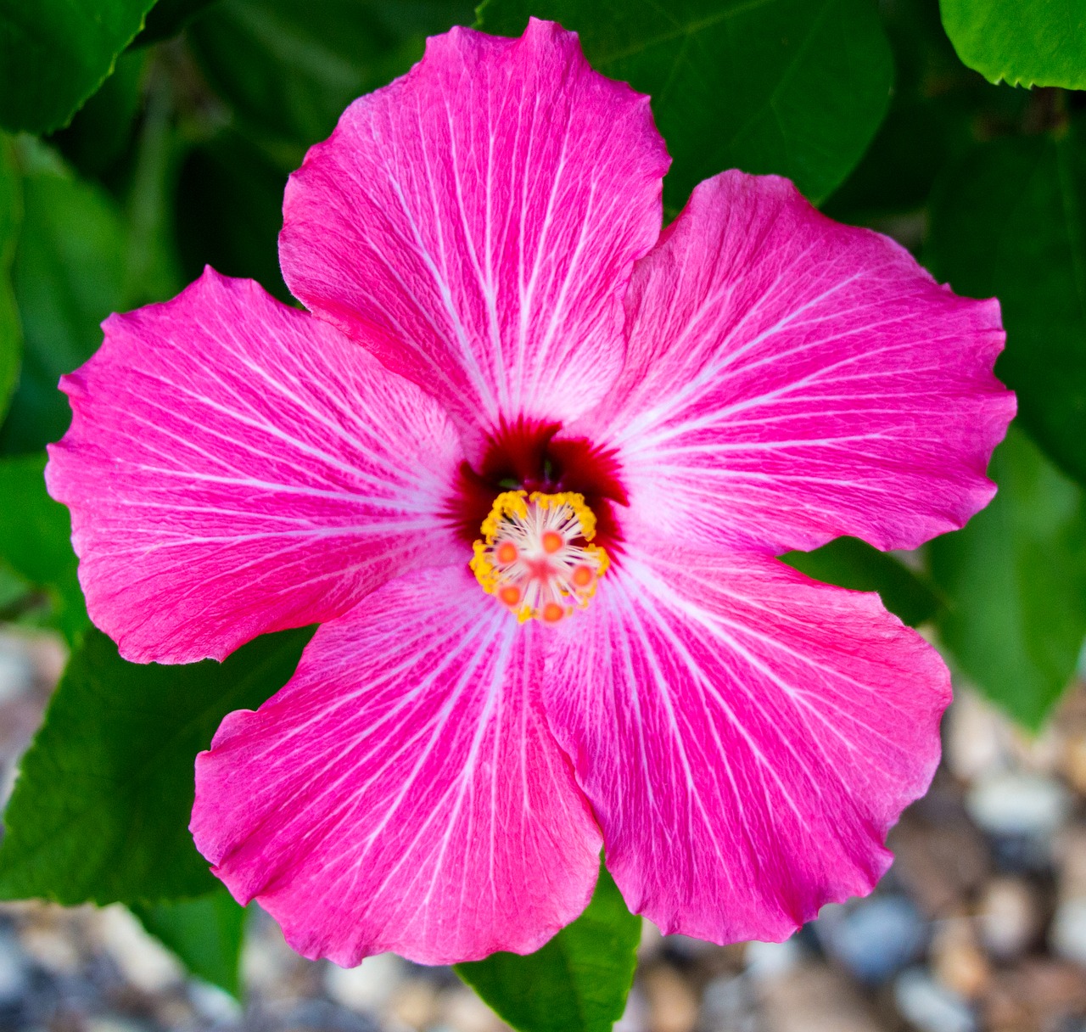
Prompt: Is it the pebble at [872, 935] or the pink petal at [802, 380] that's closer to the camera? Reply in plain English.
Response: The pink petal, by the look of it.

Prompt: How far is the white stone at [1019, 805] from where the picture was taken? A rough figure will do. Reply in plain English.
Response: The depth is 0.49 metres.

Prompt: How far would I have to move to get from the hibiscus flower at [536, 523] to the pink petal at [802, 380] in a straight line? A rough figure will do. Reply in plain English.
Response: About 0.05 metres.

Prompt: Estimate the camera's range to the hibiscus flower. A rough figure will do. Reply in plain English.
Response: Depth: 0.26 metres.

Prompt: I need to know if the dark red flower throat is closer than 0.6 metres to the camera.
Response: Yes

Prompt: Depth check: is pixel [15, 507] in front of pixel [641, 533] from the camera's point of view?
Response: No

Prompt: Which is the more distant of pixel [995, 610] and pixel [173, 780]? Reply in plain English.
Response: Pixel [995, 610] is deeper.

